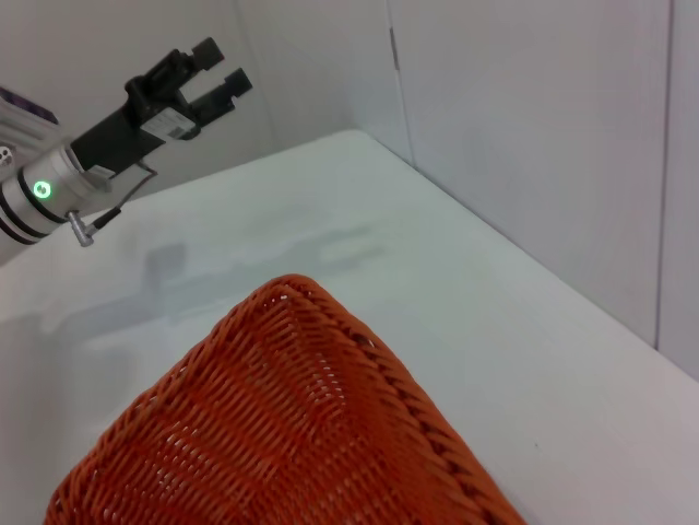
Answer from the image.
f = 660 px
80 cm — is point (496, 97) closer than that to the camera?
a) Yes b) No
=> a)
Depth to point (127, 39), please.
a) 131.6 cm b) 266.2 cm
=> a)
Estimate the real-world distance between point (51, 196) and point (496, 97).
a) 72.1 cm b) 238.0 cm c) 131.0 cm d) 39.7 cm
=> d)
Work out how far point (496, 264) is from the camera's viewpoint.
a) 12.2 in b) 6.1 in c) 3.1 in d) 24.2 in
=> d)
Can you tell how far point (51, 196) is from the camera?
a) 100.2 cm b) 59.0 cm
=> b)
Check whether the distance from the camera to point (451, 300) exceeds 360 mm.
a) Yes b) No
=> a)
